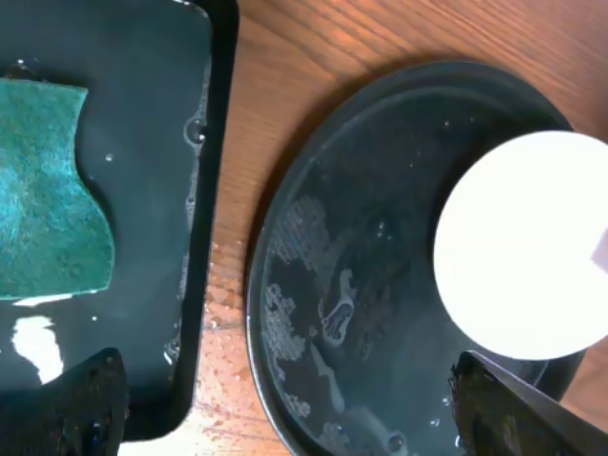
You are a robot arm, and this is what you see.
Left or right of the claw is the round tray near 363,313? The round tray near 363,313 lies to the gripper's right.
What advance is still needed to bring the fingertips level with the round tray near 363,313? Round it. The axial distance from the jaws to the round tray near 363,313 is 19 cm.
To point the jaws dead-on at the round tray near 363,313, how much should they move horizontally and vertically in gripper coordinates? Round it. The sideways and vertical offset from the gripper's axis to the round tray near 363,313 is 6 cm to the right and 13 cm down.
